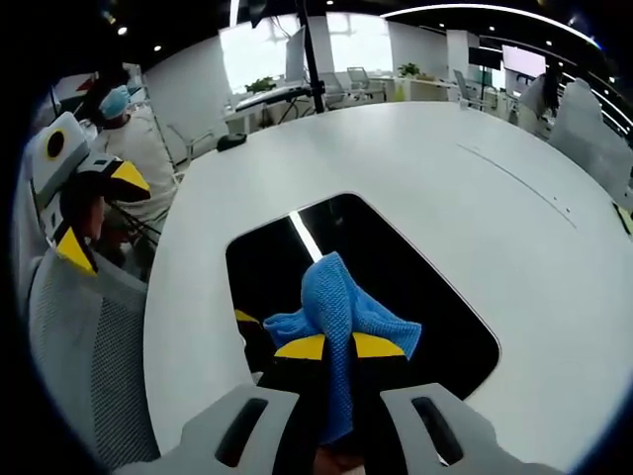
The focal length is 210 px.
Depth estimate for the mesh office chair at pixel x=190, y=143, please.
171 cm

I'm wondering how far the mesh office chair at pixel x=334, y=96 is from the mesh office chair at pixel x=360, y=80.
121 cm

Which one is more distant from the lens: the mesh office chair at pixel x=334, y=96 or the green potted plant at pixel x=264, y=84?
The mesh office chair

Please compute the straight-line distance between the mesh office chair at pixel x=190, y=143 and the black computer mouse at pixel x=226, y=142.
186 cm

